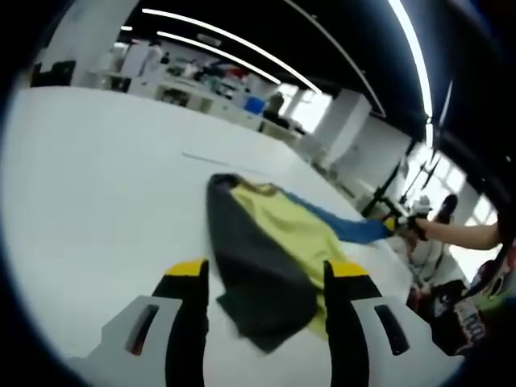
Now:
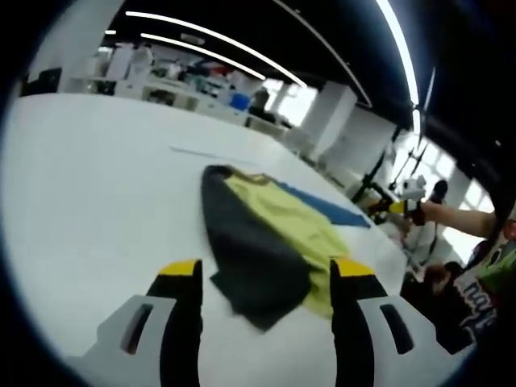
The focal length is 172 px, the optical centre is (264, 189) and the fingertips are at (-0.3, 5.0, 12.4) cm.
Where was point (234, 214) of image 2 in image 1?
[238, 227]
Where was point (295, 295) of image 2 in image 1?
[300, 318]
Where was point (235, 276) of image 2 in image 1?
[239, 295]
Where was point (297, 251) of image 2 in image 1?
[303, 271]
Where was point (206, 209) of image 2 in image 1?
[211, 220]
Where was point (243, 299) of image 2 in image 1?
[248, 319]
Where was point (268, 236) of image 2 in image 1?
[273, 252]
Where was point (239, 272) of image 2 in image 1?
[244, 291]
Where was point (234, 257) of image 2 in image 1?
[239, 274]
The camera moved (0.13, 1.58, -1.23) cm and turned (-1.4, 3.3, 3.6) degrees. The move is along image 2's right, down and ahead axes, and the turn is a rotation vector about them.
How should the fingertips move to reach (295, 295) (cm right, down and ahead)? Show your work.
Same point in image 1: (300, 318)
Lens distortion: too large to triangulate
Depth ≈ 17.3 cm
Right of the camera ≈ 3.6 cm
Down from the camera ≈ 12.5 cm
Offset = (right, down, depth) - fingertips = (3.6, 12.5, 17.3) - (-0.3, 5.0, 12.4) = (3.9, 7.5, 4.9) cm
Would closing now pinch that exact spot? no
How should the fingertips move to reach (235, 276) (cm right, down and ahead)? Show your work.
Same point in image 1: (239, 295)
Lens distortion: too large to triangulate
Depth ≈ 17.8 cm
Right of the camera ≈ -3.5 cm
Down from the camera ≈ 10.1 cm
Offset = (right, down, depth) - fingertips = (-3.5, 10.1, 17.8) - (-0.3, 5.0, 12.4) = (-3.2, 5.1, 5.4) cm
Would closing now pinch that exact spot? no
